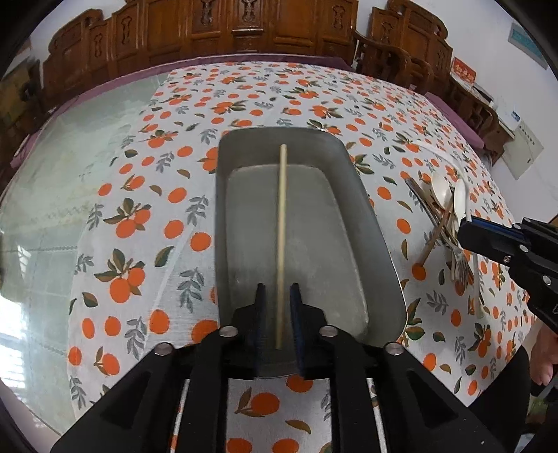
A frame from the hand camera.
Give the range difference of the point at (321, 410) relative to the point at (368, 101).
-25.2 centimeters
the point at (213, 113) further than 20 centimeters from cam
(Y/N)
Y
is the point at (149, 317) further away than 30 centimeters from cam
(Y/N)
N
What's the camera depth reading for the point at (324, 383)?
14.2 centimeters
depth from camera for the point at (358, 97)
38.2 centimeters
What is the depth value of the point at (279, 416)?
12.6 centimeters
